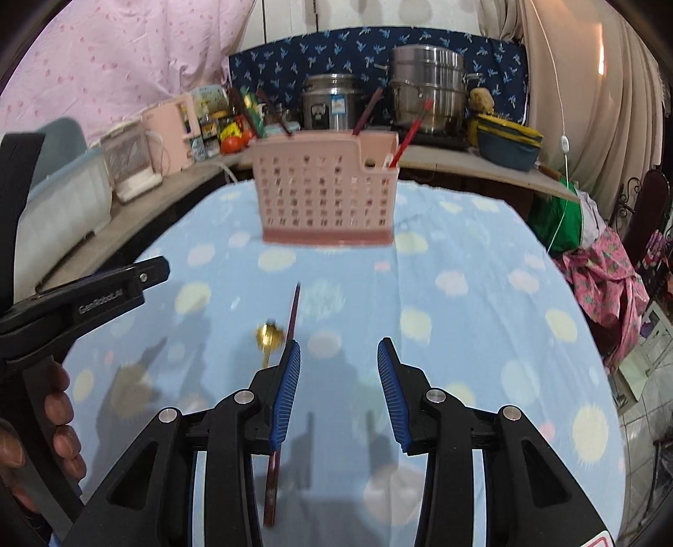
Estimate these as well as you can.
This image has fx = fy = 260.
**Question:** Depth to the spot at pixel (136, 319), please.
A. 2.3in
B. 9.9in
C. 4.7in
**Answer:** B

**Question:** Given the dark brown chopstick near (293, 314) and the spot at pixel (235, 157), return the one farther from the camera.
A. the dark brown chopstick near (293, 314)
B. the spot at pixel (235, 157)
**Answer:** B

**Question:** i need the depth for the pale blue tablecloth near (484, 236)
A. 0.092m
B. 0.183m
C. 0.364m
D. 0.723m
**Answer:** C

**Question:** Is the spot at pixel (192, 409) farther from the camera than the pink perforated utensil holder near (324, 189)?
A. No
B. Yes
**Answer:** A

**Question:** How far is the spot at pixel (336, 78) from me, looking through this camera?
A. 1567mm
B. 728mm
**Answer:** B

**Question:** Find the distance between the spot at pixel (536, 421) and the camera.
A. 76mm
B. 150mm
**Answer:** B

